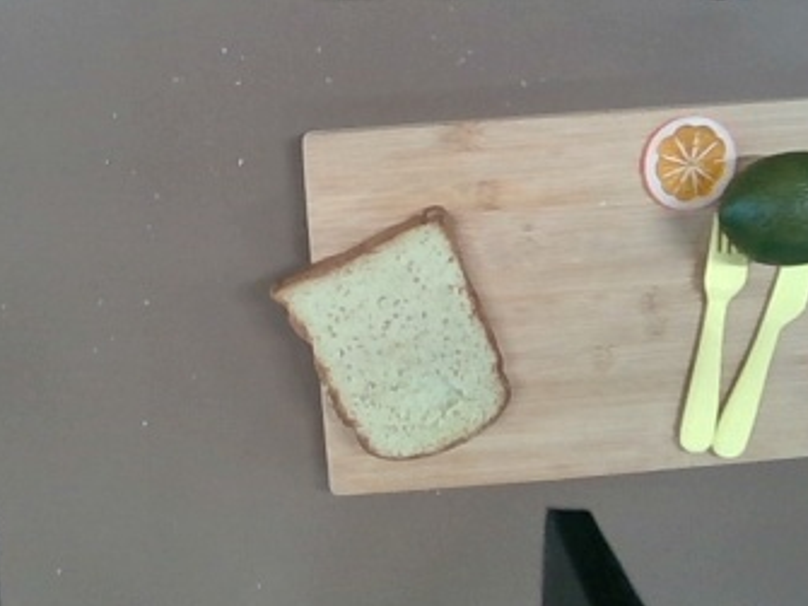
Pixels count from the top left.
(1) Is the gripper to the left or right of the cutting board at (587, 271) in the image?
Solution: left
(2) Moving the gripper 7.1 in ahead, are its fingertips left short of the cutting board at (587, 271)? Return a boolean.
Solution: True
